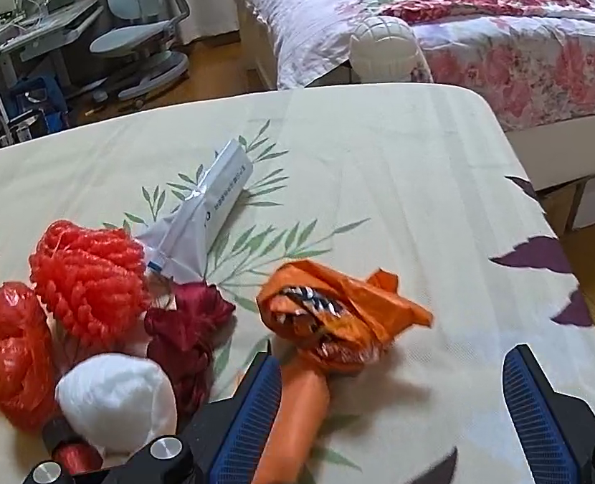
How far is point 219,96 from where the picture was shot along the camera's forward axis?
207.3 centimetres

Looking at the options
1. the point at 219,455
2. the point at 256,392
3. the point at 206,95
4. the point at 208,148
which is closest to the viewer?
the point at 219,455

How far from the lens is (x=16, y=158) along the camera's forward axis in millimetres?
411

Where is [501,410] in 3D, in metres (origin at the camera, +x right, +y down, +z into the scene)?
(0.077, 0.067, 0.149)

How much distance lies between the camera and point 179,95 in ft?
7.107

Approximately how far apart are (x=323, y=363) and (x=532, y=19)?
721 mm

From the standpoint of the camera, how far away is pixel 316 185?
271mm

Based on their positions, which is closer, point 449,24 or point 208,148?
point 208,148

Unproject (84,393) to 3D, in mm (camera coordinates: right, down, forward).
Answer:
(-69, 46, 122)

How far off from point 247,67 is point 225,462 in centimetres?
246.1

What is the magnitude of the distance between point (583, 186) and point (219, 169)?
1011 mm

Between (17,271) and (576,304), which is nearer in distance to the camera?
(576,304)

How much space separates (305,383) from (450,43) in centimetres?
58.1

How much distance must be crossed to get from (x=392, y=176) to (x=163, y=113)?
24.3 centimetres

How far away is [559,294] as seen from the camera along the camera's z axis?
0.185m

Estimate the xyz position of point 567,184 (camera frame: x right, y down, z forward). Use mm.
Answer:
(584, -131, 829)

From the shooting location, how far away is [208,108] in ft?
1.259

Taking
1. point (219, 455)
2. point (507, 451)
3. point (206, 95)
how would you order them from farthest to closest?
point (206, 95) > point (507, 451) > point (219, 455)

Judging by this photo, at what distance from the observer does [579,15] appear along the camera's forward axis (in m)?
0.618

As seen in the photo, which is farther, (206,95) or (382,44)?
(206,95)

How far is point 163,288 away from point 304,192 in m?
0.101

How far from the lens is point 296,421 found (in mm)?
141

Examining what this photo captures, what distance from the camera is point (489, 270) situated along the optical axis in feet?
0.662
